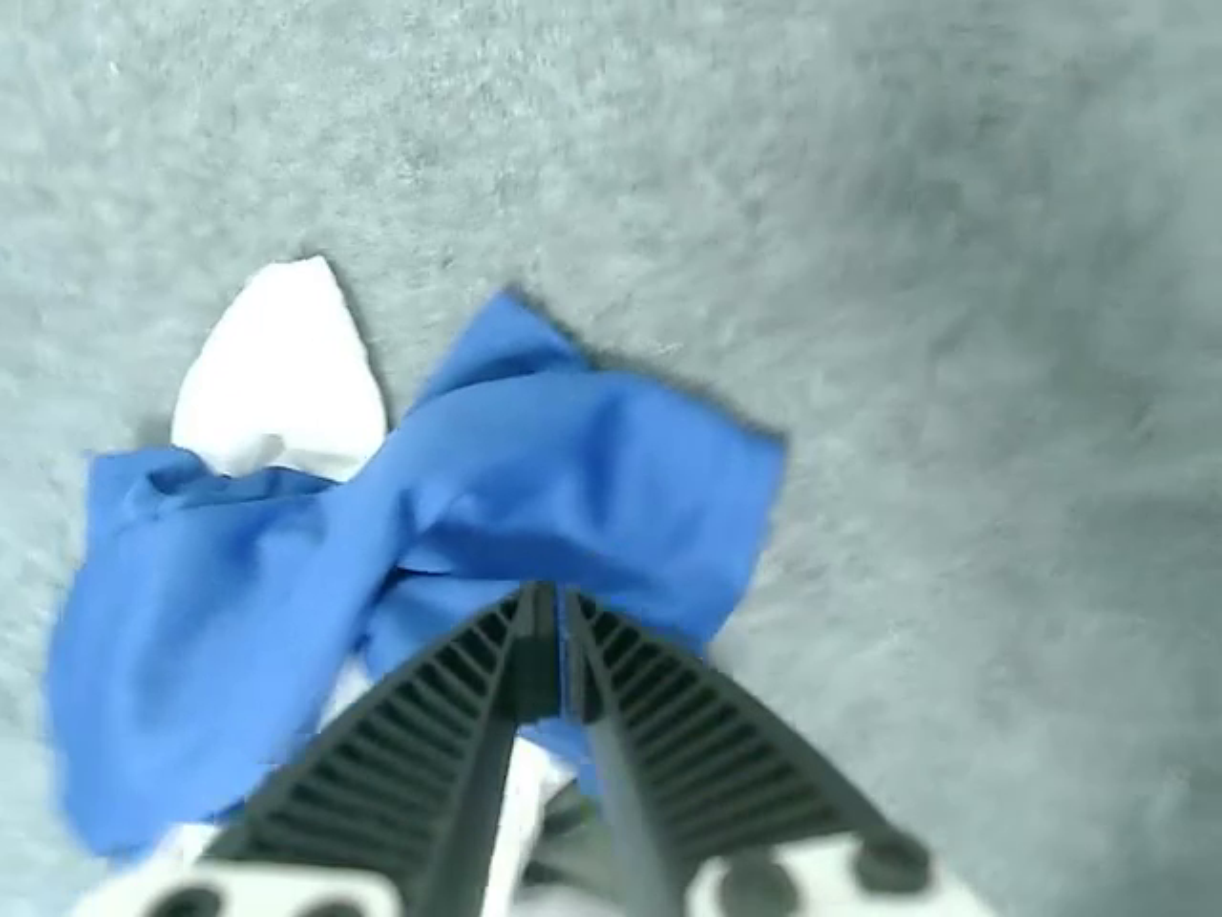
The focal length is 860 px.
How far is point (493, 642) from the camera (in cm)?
11.6
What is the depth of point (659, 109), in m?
0.277
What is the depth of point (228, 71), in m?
0.311
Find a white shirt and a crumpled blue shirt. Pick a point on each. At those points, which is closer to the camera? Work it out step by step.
White shirt: pixel (281, 369), depth ≈ 28.7 cm
Crumpled blue shirt: pixel (556, 486), depth ≈ 25.4 cm
Depths: 25.4 < 28.7
Closer: crumpled blue shirt
